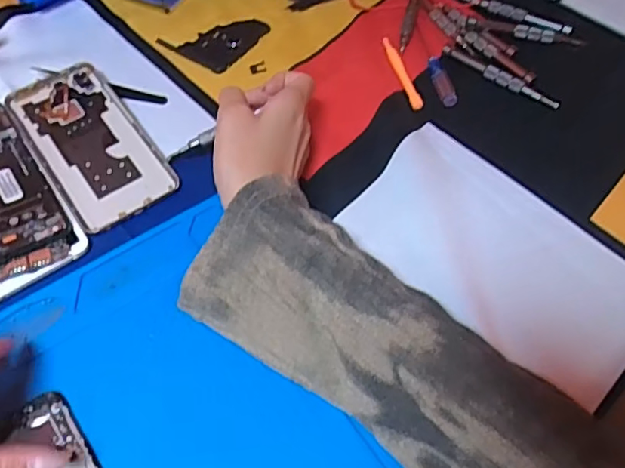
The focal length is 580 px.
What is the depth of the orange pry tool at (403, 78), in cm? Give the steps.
Edges: (384, 37), (419, 109)
Real size across the view: about 6.5 cm
Apparent size = sqrt((419 - 384)^2 + (109 - 37)^2) = 80 px
Distance from the camera = focal length * real size / apparent size = 580 * 6.5 / 80 = 47.1 cm
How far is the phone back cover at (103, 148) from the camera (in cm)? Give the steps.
Edges: (45, 77), (136, 211)
Real size across the view: about 12.2 cm
Apparent size = sqrt((136 - 45)^2 + (211 - 77)^2) = 162 px
Distance from the camera = focal length * real size / apparent size = 580 * 12.2 / 162 = 43.7 cm
